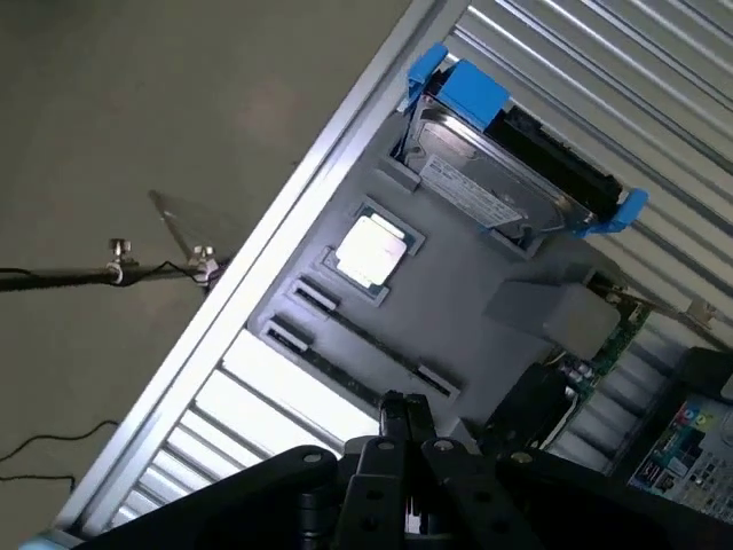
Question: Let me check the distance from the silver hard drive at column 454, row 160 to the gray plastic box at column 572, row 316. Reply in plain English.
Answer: The distance separating the silver hard drive at column 454, row 160 and the gray plastic box at column 572, row 316 is roughly 3.8 inches.

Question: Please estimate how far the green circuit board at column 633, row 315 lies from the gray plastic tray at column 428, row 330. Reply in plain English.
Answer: The green circuit board at column 633, row 315 and the gray plastic tray at column 428, row 330 are 5.4 inches apart.

